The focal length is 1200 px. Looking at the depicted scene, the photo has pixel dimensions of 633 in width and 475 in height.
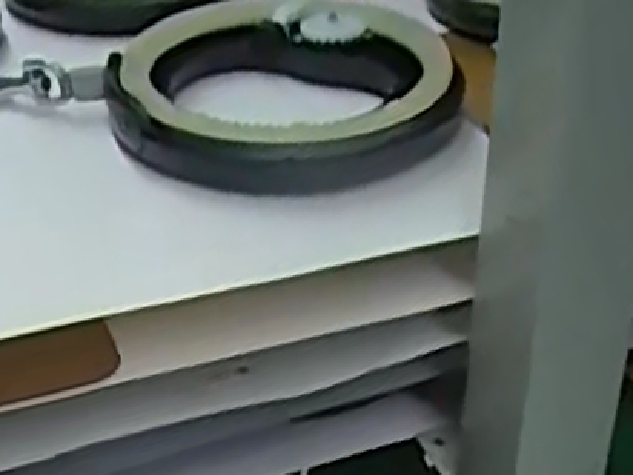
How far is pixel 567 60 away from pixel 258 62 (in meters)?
0.185

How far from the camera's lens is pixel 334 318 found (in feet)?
1.278

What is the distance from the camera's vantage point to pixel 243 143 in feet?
1.309

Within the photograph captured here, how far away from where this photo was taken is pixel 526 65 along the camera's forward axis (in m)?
0.335

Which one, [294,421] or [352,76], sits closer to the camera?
[294,421]

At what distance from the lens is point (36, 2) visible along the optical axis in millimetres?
542

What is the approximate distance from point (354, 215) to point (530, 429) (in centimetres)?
9.7

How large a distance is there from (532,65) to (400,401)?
0.170 m

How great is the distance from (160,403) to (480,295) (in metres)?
0.110

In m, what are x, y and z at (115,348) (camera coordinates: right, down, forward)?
(-0.062, 0.034, 0.367)

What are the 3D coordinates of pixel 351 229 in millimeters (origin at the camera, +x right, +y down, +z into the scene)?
(12, -3, 426)

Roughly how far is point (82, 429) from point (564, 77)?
0.181 meters

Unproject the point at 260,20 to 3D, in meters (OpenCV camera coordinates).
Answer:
(-0.023, -0.088, 0.491)

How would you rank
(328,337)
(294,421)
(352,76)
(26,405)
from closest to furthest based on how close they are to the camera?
1. (26,405)
2. (328,337)
3. (294,421)
4. (352,76)

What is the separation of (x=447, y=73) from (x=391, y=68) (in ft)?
0.198

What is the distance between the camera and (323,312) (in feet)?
1.266

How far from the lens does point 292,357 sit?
39.3 centimetres

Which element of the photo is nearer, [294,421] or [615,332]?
[615,332]

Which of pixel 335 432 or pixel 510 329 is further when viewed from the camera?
pixel 335 432

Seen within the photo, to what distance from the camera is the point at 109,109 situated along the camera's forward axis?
449 millimetres

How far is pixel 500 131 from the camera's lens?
356 millimetres

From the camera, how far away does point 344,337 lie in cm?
39.5

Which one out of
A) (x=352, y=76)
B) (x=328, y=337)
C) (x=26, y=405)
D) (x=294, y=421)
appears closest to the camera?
(x=26, y=405)
